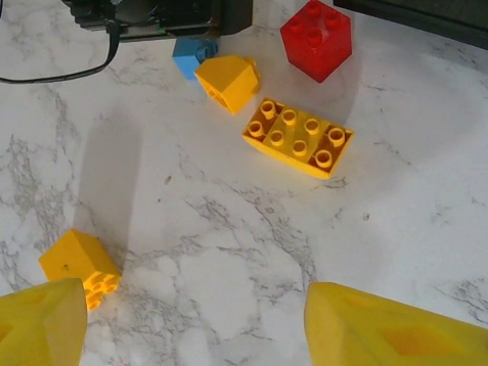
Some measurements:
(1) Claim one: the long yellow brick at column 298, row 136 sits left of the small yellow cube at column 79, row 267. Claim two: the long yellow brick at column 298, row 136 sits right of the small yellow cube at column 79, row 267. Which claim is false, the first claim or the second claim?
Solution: The first claim.
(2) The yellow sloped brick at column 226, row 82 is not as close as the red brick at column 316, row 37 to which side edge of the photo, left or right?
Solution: Right.
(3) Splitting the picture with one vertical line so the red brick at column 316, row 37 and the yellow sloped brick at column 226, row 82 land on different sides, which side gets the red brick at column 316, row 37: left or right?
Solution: Right.
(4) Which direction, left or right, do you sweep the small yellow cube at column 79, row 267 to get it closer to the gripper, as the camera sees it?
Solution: Right.
